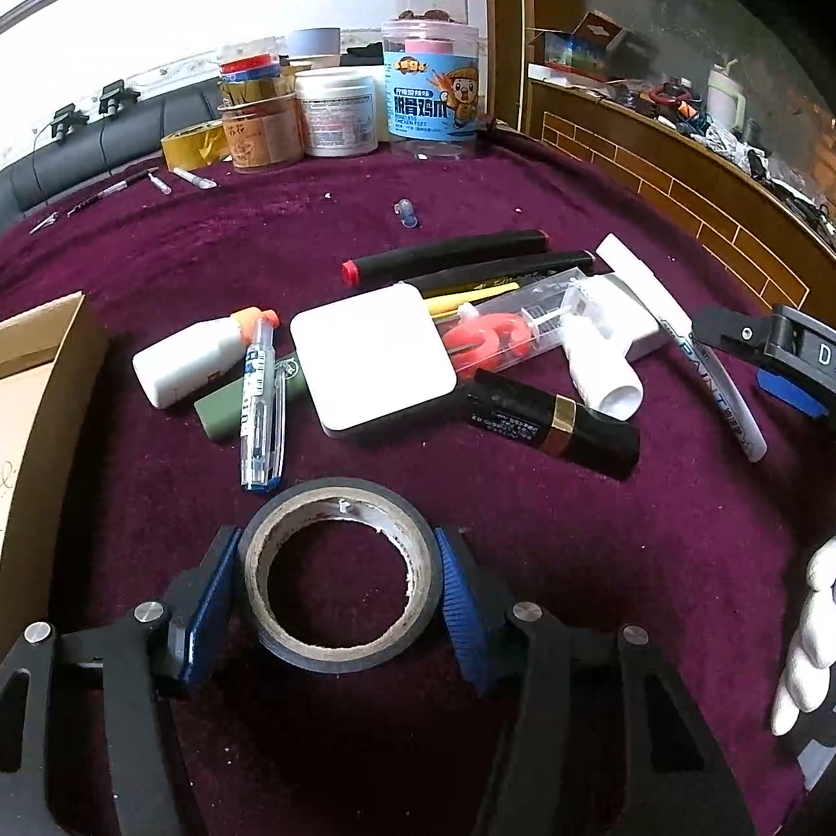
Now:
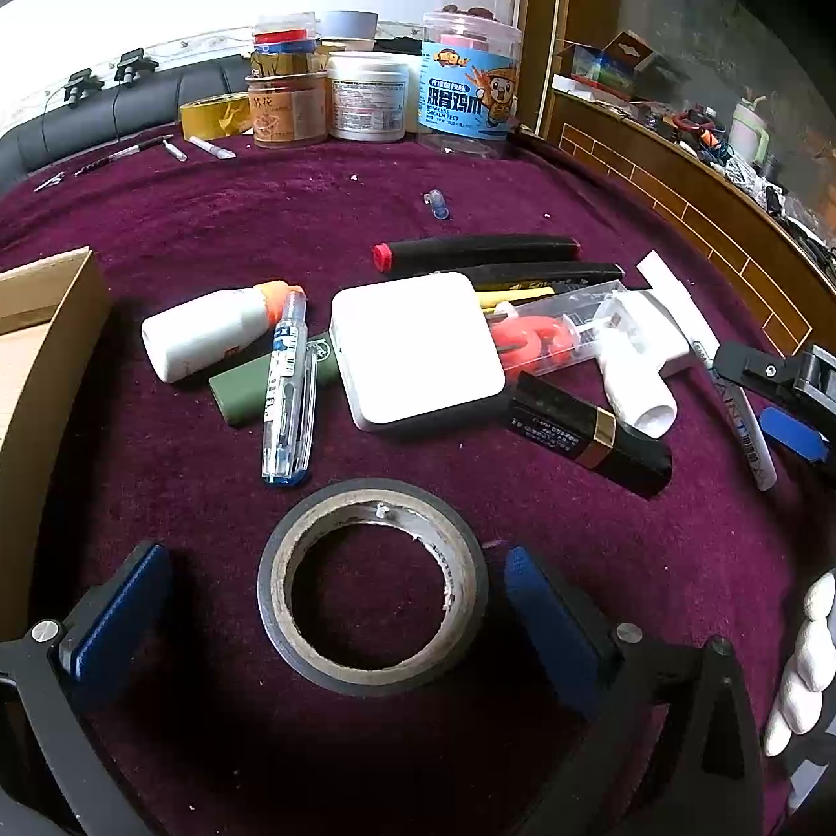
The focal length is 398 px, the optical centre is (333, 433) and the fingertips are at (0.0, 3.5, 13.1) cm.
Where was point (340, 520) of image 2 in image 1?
[308, 517]
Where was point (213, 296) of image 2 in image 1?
[193, 328]
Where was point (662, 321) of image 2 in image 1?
[628, 303]
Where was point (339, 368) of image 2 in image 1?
[306, 383]
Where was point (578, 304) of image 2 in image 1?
[542, 295]
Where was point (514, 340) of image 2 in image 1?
[473, 339]
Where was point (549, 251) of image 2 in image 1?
[514, 247]
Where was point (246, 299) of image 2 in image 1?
[223, 328]
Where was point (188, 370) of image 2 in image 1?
[177, 396]
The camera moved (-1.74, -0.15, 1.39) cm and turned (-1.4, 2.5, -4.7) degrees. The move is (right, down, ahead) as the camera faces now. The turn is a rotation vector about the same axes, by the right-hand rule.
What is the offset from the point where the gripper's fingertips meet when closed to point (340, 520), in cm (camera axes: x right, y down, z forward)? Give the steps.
Match in image 1: (308, 517)
Lens distortion: small
Corrected for the turn = (308, 517) rotated by (1.4, -2.5, 4.7) degrees = (284, 504)
Shift in x = 284 − 340 = -56 px
Pixels from centre = 284 − 333 = -49 px
Depth = (focal length × move right − pixels from centre × move ahead) ÷ shift = (398 × (-1.74) − (-49) × 1.39) ÷ (-56) = (-692.52 − (-68.11)) ÷ (-56) = -624.41 ÷ (-56) = 11.2 cm
Right of the camera = (x − centre x) × depth ÷ focal length = (340 − 333) × 11.2 ÷ 398 = 0.2 cm
Down from the camera = (y − centre y) × depth ÷ focal length = (520 − 433) × 11.2 ÷ 398 = 2.4 cm
From the fingertips = (right, down, depth) − fingertips = (0.2, 2.4, 11.2) − (0.0, 3.5, 13.1) = (0.2, -1.1, -1.9) cm
Would the fingertips close on that exact spot? maybe
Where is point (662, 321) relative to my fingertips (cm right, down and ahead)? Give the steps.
Match in image 1: (628, 303)
Lens distortion: too large to triangulate
Depth by eye ≈ 14.1 cm
Right of the camera ≈ 16.3 cm
Down from the camera ≈ -5.6 cm
From the fingertips = (right, down, depth) − fingertips = (16.3, -5.6, 14.1) − (0.0, 3.5, 13.1) = (16.3, -9.1, 1.0) cm
Would the fingertips close on that exact spot? no
